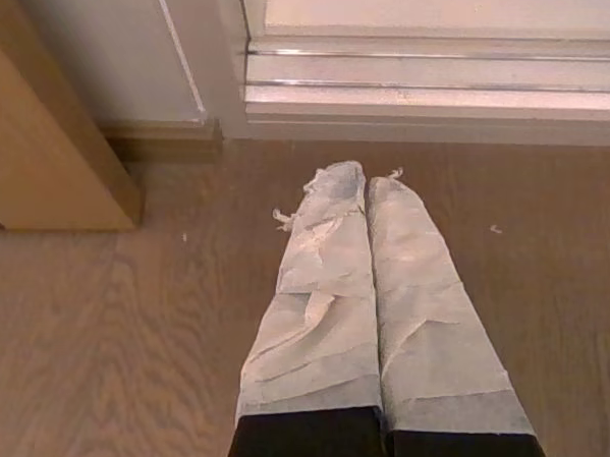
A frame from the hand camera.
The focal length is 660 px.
Work out how far the spot at [240, 259] is from the camera's viewpoint. Give it in meters. Round it. The spot at [240, 259] is at a depth of 0.77 m.
From where this photo was taken, how far away is the spot at [535, 114]? Give it in meters. Round it. The camera sees the spot at [535, 114] at a depth of 0.77 m.
Please report the distance between the lens and the spot at [169, 206]. Give it in meters. Round it. The distance from the camera to the spot at [169, 206] comes out to 0.80 m.
Estimate how far the spot at [535, 114] lies from the spot at [537, 288] in the physical scene. Give it in meters. Round it. The segment joining the spot at [537, 288] and the spot at [535, 114] has a length of 0.20 m.
please estimate depth for the spot at [503, 51]
Give it in meters. Round it. The picture puts the spot at [503, 51] at a depth of 0.78 m.
